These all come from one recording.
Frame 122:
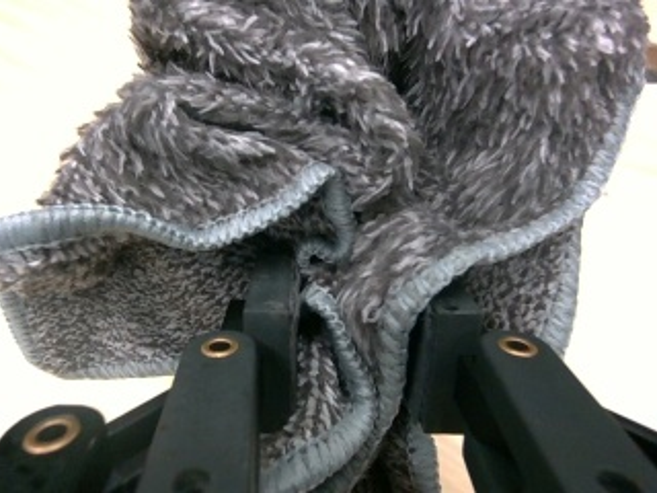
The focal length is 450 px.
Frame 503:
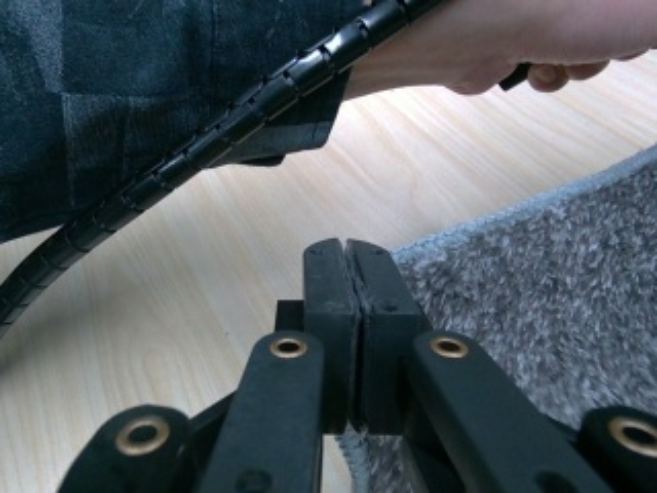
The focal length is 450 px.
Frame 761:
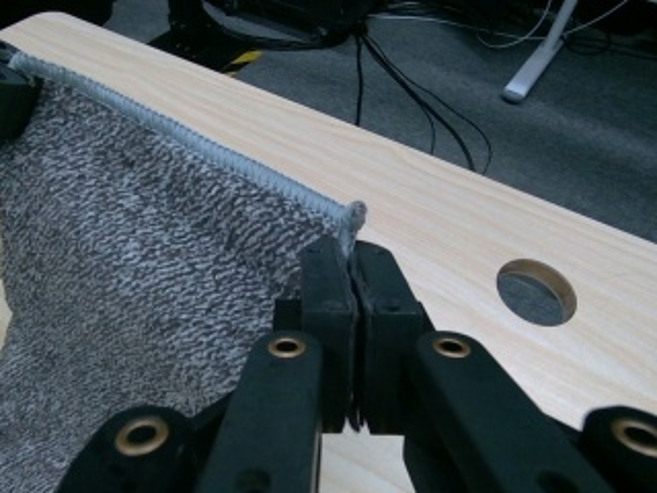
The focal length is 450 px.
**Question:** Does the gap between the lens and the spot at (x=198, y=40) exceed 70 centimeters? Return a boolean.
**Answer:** True

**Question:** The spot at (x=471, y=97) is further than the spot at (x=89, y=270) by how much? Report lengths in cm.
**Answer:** 138.7 centimeters

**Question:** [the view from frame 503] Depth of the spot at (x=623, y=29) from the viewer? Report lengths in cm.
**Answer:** 15.0 centimeters

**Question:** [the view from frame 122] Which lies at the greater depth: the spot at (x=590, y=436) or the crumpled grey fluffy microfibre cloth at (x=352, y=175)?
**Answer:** The crumpled grey fluffy microfibre cloth at (x=352, y=175)

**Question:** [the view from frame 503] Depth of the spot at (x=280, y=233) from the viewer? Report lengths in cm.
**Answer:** 25.2 centimeters

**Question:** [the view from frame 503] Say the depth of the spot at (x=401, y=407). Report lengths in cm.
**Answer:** 8.0 centimeters

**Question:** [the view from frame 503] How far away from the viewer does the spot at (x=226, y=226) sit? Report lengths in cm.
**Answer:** 25.5 centimeters

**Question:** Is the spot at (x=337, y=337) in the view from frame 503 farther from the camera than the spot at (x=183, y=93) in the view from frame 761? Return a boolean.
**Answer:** False

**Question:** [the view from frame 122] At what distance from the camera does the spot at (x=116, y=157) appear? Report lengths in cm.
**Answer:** 7.8 centimeters

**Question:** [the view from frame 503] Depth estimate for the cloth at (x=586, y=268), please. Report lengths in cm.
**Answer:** 21.3 centimeters

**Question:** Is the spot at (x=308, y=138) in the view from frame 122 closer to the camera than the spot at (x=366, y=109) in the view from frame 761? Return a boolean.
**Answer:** True

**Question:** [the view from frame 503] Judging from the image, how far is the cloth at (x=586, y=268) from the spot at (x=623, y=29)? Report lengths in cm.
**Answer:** 10.5 centimeters

